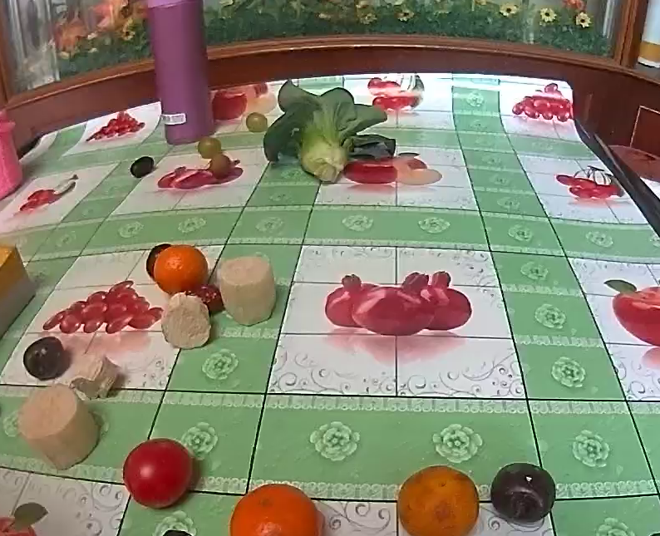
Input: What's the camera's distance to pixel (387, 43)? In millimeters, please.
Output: 1205
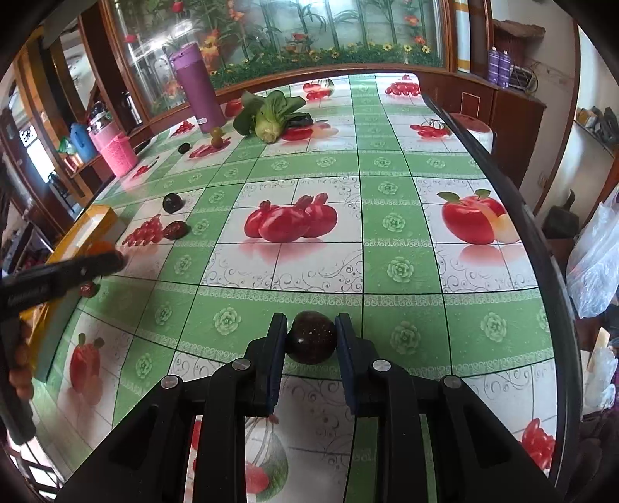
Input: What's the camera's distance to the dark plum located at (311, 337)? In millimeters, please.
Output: 107
